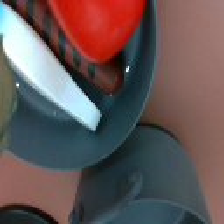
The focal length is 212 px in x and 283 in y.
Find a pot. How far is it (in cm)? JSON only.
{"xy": [140, 196], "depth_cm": 13.0}
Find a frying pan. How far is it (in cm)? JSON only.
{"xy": [132, 114], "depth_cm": 13.8}
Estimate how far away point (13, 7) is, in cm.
13.1
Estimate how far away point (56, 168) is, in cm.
14.7
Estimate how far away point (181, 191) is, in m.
0.136
